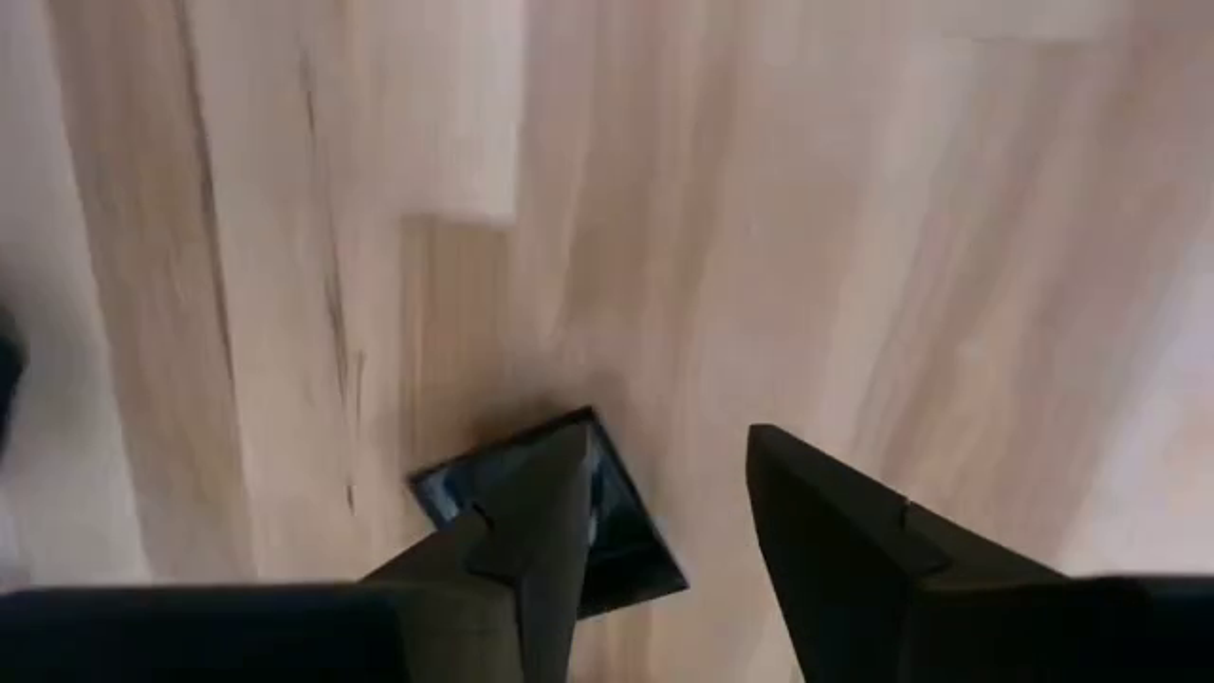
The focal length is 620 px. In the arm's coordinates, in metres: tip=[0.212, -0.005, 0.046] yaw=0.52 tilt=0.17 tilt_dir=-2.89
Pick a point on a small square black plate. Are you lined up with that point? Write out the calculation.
Small square black plate: pixel (625, 551)
Going straight down, the gripper lands at: (695, 345)
Error right in the picture ≈ -0.017 m
Error up in the picture ≈ -0.058 m
Picture right, in the arm's axes = (cos(yaw), sin(yaw)) = (cos(0.52), sin(0.52)) = (0.868, 0.497)
Picture up, in the arm's axes = (-sin(yaw), cos(yaw)) = (-0.497, 0.868)
Move = error right × picture right + error up × picture up = -0.017 × (0.868, 0.497) + (-0.058) × (-0.497, 0.868) = (0.014, -0.059) m
Target = tip + move = (0.212, -0.005) + (0.014, -0.059) = (0.226, -0.064) m
Distance to move = √(0.014² + (-0.059)²) = 0.061 m
Lined up (within 0.02 m)? 0.061 ≥ 0.02, so no
